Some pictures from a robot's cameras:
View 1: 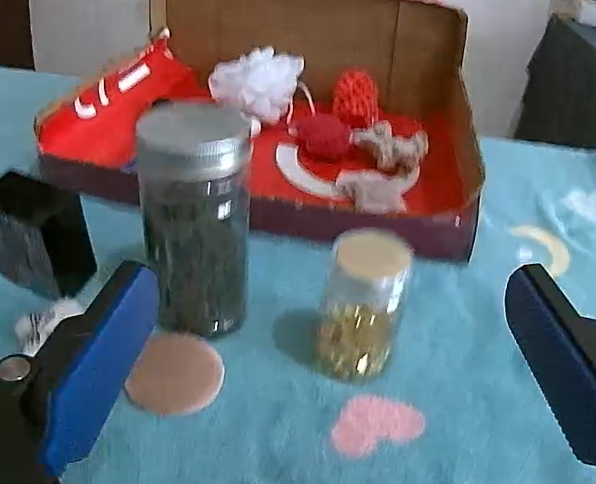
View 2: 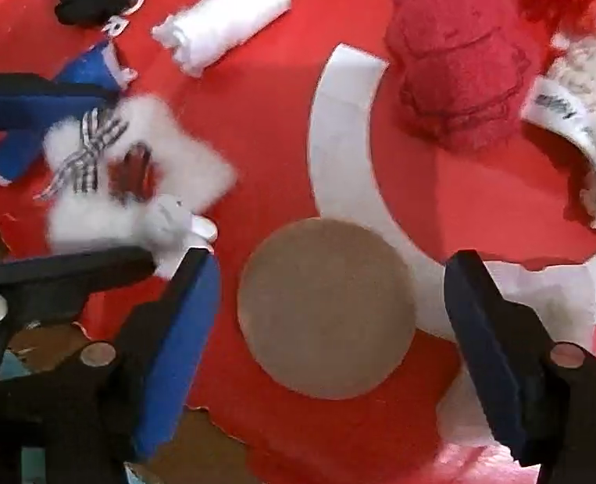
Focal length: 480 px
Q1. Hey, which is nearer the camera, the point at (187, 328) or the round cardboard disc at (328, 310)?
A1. the point at (187, 328)

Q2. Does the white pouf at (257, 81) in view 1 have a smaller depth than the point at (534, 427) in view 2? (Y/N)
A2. N

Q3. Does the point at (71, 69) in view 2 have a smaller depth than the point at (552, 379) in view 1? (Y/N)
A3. N

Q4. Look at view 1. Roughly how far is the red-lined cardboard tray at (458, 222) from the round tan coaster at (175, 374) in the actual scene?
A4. 7.9 inches

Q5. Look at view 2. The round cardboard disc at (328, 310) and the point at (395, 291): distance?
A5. 0.8 inches

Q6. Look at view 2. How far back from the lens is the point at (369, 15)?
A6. 6.3 inches

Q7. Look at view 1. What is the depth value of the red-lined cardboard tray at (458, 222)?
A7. 12.2 inches

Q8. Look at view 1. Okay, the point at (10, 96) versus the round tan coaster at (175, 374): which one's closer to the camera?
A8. the round tan coaster at (175, 374)

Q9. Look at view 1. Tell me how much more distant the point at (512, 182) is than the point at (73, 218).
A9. 6.7 inches

